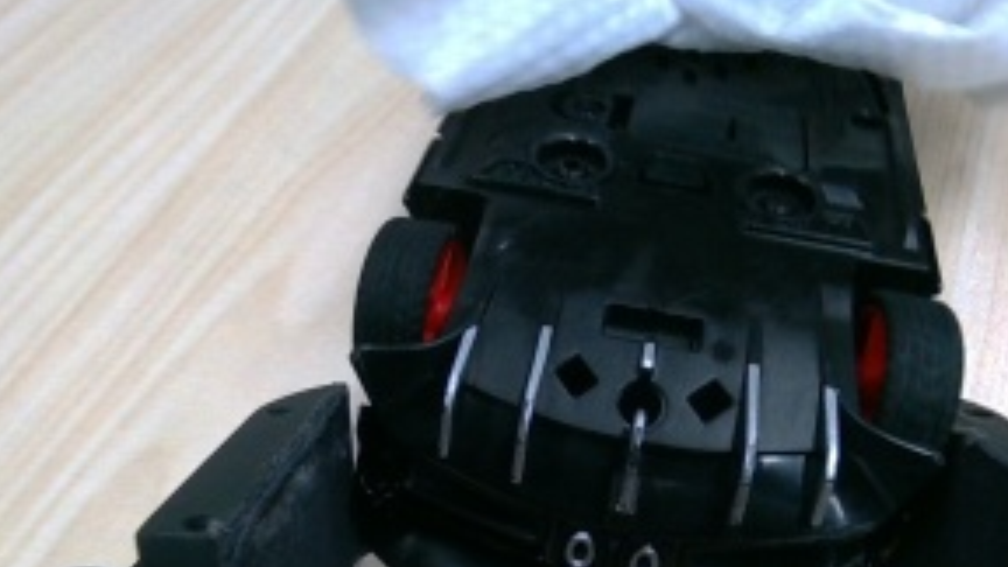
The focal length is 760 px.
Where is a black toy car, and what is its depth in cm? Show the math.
Pixel: (659, 337)
Edges: (355, 364), (960, 364)
Size in pixels = 960 - 355 = 605 px
True size ≈ 6.2 cm
Depth = focal length × true size / size in pixels = 760 × 6.2 / 605 = 7.8 cm
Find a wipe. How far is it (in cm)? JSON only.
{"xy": [484, 26], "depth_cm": 10.5}
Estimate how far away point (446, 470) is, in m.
0.08
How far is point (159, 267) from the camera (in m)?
0.14
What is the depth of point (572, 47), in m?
0.09
